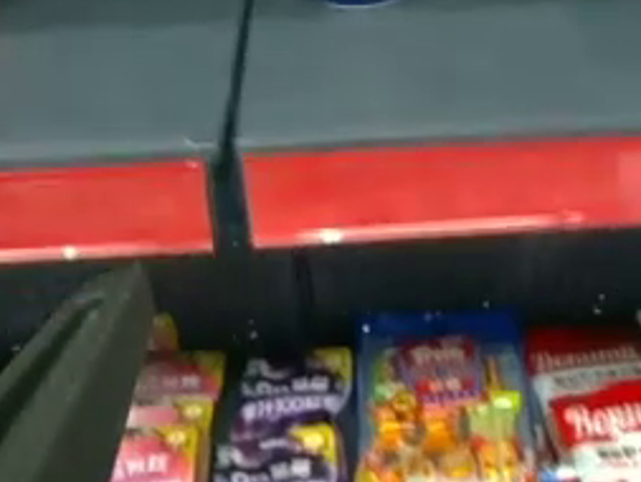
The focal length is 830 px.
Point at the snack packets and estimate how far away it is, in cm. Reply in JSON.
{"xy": [444, 424], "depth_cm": 71.6}
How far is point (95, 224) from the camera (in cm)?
36.7
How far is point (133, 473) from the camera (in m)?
0.689
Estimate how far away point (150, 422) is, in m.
0.724
